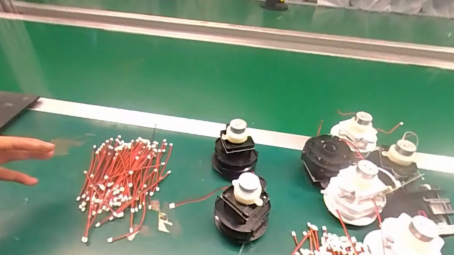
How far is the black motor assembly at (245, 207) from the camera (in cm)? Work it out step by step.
Edge pixels: (244, 172), (244, 243)
Real span ≈ 8.7 cm
Apparent span = 243 − 172 = 71 px
Focal length ≈ 260 px
Distance from the camera = focal length × real span / apparent span = 260 × 8.7 / 71 = 31.9 cm
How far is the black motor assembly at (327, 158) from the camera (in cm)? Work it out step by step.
Edge pixels: (311, 180), (349, 146)
Real span ≈ 8.0 cm
Apparent span = √((349 − 311)² + (180 − 146)²) = 51 px
Distance from the camera = focal length × real span / apparent span = 260 × 8.0 / 51 = 40.8 cm
